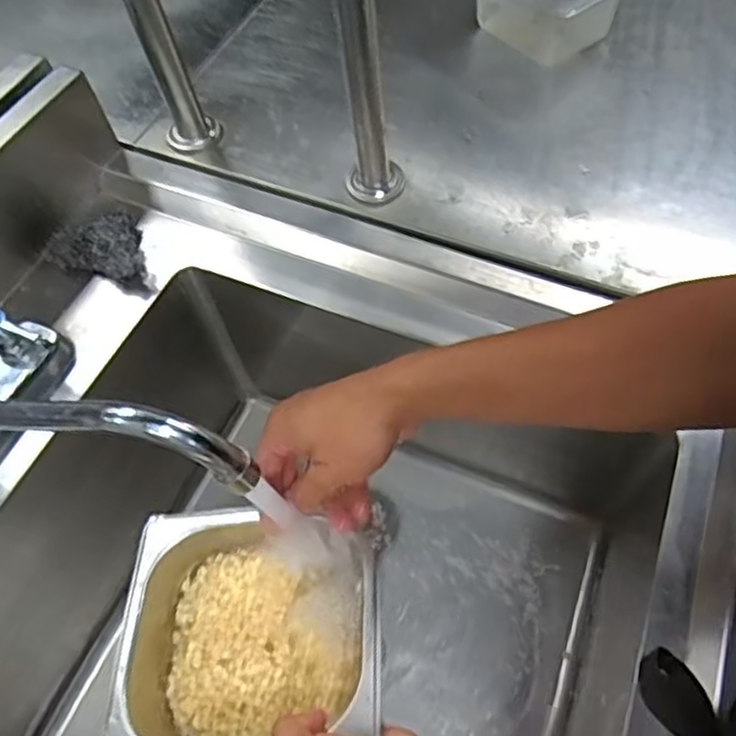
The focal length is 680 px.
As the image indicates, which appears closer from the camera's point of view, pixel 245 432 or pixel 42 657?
pixel 42 657

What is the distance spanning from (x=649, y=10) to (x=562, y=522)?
2.118ft

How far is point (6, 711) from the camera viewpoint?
74.9 centimetres

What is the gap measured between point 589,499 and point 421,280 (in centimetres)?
35.8

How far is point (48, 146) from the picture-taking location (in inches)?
27.42

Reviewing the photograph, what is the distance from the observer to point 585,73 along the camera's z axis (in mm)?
731

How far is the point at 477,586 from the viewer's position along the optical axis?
0.794 m

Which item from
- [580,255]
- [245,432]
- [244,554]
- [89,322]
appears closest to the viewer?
[244,554]

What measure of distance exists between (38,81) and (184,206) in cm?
16.9

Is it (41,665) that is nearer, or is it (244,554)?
(244,554)

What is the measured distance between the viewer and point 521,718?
2.368 ft

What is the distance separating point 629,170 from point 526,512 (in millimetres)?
418

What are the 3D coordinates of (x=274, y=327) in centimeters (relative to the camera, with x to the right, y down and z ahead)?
(-9.7, -4.5, 73.2)

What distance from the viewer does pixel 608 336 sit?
14.73 inches

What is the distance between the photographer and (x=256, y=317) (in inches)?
28.69

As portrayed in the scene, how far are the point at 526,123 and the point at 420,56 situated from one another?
0.174 metres

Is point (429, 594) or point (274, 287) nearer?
point (274, 287)

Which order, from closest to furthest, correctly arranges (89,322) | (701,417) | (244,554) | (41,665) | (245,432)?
(701,417), (244,554), (89,322), (41,665), (245,432)

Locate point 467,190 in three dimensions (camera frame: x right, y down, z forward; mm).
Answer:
(104, -185, 684)

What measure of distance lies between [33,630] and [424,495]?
43.9cm

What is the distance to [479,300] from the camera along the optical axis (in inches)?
24.85

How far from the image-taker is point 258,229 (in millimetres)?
694

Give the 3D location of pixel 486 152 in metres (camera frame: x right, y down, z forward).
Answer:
(0.125, -0.229, 0.691)
